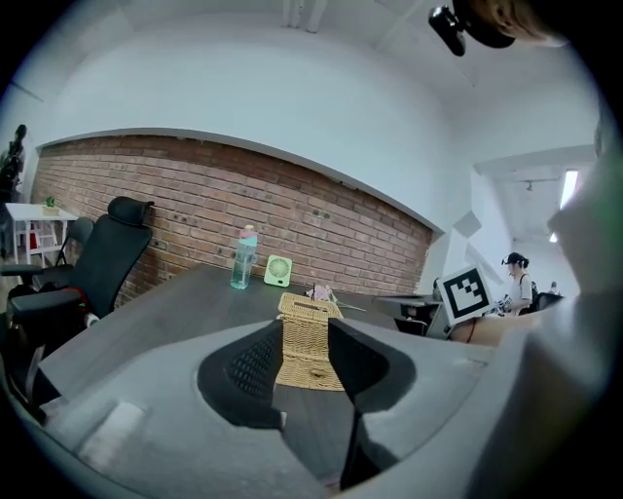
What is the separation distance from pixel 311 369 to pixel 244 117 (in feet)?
3.38

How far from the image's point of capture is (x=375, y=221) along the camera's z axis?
985mm

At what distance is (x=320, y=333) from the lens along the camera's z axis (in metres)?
0.34

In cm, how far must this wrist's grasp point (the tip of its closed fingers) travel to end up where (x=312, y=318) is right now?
27.3

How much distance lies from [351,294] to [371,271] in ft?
0.77

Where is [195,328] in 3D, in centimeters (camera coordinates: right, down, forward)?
(-29.0, 20.3, 28.3)

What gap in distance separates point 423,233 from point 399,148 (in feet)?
2.49

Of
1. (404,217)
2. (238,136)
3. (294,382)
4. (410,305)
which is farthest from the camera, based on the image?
(404,217)

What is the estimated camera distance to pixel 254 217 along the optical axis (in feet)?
2.59

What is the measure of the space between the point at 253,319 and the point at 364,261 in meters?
0.81

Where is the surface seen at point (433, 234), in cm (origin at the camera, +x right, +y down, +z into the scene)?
(116.4, -12.8, 115.9)

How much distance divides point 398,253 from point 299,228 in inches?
32.14

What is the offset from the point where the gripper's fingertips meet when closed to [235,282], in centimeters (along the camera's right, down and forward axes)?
(-34.1, 9.7, 48.3)

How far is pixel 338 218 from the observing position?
3.000 ft

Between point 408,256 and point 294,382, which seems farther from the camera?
point 408,256

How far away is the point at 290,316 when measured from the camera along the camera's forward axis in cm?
33.6

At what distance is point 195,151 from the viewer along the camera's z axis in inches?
25.39

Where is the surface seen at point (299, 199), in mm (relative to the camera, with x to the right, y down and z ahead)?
(-70, -287, 839)

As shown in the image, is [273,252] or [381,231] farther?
[381,231]

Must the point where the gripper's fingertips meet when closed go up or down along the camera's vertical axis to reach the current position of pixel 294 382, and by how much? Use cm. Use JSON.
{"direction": "down", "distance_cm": 21.3}

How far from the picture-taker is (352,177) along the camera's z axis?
76.2cm

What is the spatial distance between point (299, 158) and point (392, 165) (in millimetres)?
617

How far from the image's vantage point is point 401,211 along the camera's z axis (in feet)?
3.41

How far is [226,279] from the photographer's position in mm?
639

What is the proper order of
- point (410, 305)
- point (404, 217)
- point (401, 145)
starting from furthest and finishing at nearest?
point (404, 217), point (401, 145), point (410, 305)

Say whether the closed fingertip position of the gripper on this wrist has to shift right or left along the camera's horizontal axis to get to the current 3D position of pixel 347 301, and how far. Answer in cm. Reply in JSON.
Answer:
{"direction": "right", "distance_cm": 19.6}

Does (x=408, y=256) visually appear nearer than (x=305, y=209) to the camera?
No
